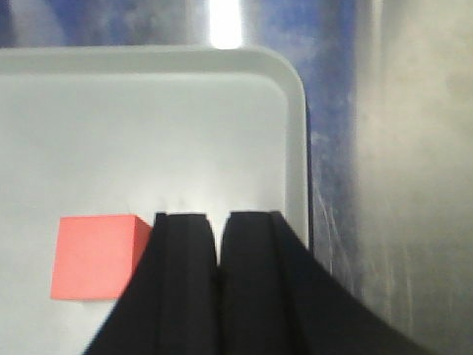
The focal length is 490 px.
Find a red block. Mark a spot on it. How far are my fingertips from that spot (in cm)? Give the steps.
Where the fingertips would meet: at (218, 234), depth ≈ 12.0 cm
Red block: at (98, 248), depth ≈ 21.2 cm
Ahead = object depth - fingertip depth = 21.2 - 12.0 = 9.2 cm
Right of the fingertips ≈ -5.2 cm
Down from the fingertips ≈ 2.9 cm
Distance = √(ahead² + right² + down²) = √(9.2² + (-5.2)² + 2.9²) = 11.0 cm
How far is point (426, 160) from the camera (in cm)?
25.1
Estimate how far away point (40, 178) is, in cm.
27.0
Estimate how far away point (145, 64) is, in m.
0.283
